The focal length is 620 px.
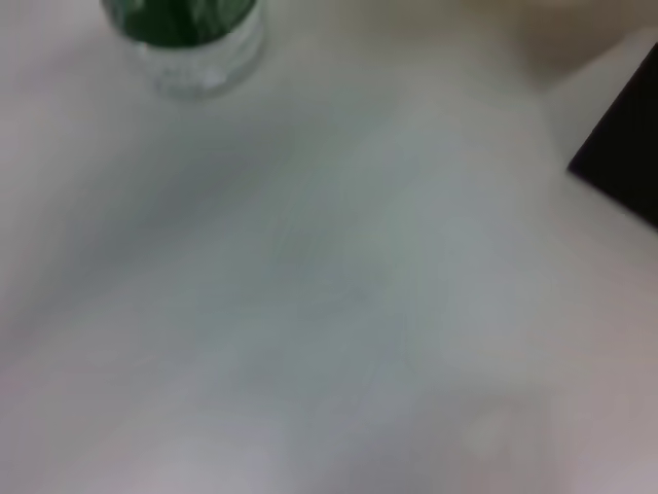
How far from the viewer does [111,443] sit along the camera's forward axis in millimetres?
206

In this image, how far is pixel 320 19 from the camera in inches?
10.30

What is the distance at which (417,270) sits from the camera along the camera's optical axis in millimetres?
225

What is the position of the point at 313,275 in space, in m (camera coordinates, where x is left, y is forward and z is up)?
(0.008, 0.225, -0.010)

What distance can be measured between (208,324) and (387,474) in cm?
7.9

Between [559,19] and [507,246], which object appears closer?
[507,246]

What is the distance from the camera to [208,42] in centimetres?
22.4

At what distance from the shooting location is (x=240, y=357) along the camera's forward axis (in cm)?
21.5

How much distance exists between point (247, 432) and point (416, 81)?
0.488 ft

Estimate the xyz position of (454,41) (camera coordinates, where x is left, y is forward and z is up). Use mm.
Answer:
(-49, 257, 85)

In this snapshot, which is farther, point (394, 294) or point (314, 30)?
point (314, 30)

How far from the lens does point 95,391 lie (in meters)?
0.21

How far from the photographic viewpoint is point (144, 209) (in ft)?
0.77

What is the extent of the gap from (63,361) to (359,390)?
102mm

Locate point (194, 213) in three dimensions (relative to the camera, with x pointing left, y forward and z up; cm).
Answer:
(5.3, 23.3, 1.3)

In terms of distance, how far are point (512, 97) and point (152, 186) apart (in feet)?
0.47

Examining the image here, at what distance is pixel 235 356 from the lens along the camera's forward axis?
0.21 m

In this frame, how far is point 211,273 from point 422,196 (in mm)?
83

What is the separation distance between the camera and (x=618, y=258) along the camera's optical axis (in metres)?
0.23

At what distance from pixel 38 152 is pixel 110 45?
0.177 ft

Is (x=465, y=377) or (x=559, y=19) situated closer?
(x=465, y=377)
